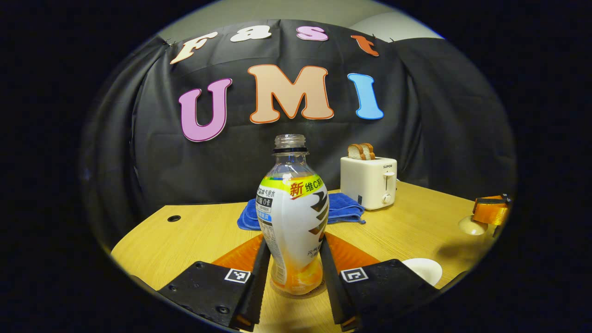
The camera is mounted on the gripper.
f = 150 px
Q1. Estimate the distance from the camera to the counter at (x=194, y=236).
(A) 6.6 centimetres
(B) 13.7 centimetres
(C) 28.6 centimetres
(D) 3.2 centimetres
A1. (C)

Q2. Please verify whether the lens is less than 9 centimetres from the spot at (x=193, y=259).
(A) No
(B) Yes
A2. (A)

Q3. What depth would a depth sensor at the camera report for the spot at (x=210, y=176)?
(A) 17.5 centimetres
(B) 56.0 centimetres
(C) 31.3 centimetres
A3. (B)

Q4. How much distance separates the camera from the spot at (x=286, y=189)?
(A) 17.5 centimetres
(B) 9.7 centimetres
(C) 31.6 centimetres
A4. (B)

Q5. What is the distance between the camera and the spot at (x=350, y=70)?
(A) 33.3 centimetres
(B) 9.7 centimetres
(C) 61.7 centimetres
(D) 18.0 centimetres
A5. (C)

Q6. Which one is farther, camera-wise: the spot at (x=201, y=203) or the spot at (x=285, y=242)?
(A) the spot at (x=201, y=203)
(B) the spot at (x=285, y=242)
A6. (A)

